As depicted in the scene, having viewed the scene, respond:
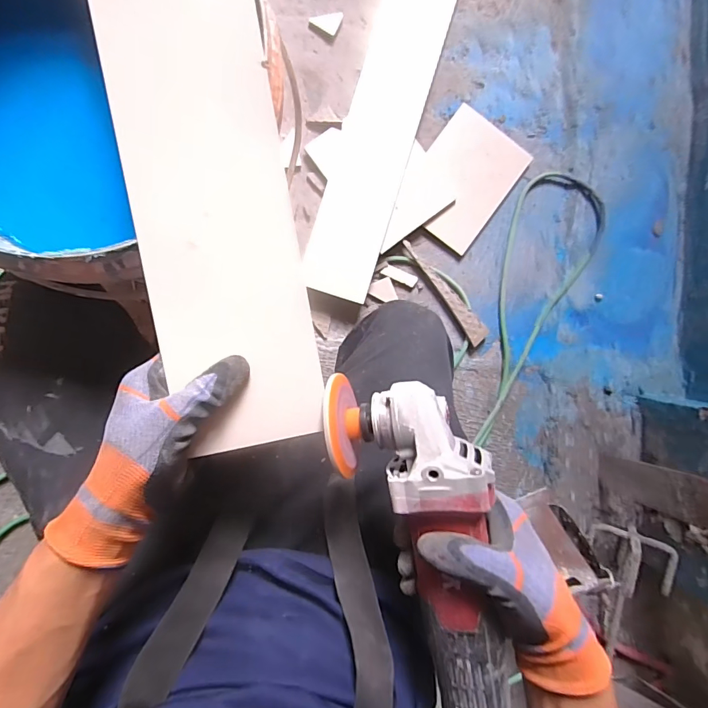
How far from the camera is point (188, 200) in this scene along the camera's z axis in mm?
287

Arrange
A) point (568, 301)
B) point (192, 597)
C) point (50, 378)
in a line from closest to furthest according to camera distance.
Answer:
1. point (192, 597)
2. point (50, 378)
3. point (568, 301)

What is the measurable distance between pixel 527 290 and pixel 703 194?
30.0 centimetres

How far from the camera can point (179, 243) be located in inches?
11.25

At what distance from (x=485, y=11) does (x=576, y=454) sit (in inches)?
28.33

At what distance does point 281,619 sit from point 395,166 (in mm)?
596

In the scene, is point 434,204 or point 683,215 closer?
point 434,204

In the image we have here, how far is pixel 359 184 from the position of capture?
63.9 centimetres

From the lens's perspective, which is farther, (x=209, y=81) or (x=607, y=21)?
(x=607, y=21)

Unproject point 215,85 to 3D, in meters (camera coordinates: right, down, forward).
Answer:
(-0.096, -0.185, 0.286)

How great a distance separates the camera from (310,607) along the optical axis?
344mm

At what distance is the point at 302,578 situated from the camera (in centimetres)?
35.0

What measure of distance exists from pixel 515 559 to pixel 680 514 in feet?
1.61

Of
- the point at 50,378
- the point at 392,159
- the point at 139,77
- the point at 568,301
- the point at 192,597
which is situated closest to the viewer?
the point at 139,77

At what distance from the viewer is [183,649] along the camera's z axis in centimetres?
29.9

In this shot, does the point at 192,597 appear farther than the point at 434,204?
No

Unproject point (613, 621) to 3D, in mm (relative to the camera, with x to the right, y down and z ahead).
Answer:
(418, 433, 727)

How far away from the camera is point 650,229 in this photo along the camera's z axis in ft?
2.42

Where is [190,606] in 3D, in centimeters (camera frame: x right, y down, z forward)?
(-12.5, 19.1, 31.8)

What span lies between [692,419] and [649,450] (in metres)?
0.10

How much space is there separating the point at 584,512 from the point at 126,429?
74.6 cm

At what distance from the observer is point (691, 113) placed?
707 millimetres

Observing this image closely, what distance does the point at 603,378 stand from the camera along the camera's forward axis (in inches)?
28.96
